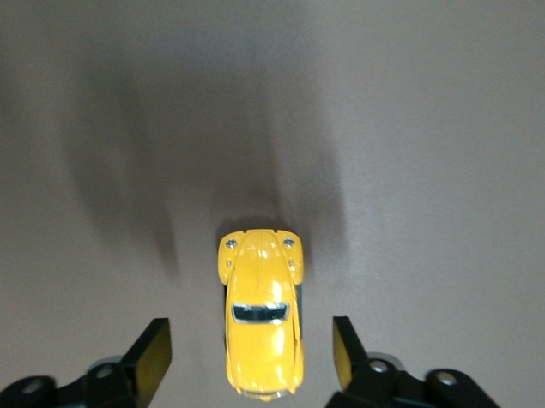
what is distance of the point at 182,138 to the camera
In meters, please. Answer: about 0.188 meters
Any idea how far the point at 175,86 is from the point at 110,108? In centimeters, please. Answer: about 3.9 centimeters
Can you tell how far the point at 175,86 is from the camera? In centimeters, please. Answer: about 18.3 centimeters
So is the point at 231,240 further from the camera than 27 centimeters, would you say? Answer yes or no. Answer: no
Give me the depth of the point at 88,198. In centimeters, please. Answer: about 19.6 centimeters
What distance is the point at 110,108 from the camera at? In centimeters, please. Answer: about 18.6 centimeters
